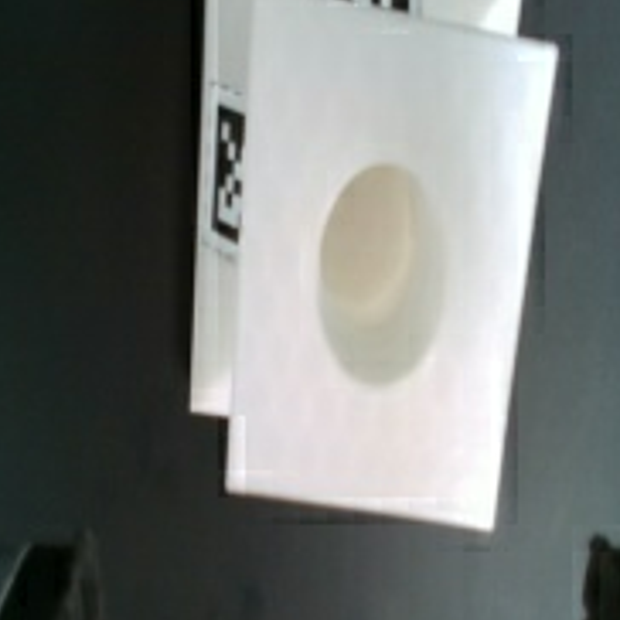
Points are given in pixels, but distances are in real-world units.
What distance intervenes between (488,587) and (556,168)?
8.4cm

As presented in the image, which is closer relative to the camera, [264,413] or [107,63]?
[264,413]

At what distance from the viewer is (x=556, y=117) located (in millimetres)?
166

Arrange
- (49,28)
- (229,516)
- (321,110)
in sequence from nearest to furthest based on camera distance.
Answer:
(321,110) → (49,28) → (229,516)

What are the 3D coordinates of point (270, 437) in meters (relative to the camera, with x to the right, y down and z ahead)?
(-0.008, 0.014, 0.108)

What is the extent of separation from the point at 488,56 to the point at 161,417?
119 millimetres

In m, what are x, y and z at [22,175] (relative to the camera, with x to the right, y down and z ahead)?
(-0.086, -0.023, 0.160)

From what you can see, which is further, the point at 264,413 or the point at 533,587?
the point at 533,587

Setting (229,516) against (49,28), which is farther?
(229,516)

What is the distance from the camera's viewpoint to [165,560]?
7.18 inches

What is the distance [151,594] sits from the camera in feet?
0.603

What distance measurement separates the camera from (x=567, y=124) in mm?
166

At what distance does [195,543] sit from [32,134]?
0.089 meters

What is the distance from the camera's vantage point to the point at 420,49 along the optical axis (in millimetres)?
99

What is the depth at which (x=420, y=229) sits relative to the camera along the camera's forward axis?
0.390 feet

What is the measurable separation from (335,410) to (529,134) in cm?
4.7

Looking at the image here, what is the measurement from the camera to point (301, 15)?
0.097m

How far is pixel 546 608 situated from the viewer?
0.193 metres

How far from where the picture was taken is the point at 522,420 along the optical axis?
0.594 ft

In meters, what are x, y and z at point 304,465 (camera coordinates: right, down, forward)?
(-0.001, 0.018, 0.109)

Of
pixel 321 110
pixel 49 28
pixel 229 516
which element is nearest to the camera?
pixel 321 110

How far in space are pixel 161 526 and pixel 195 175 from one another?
68 millimetres

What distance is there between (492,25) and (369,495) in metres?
0.088
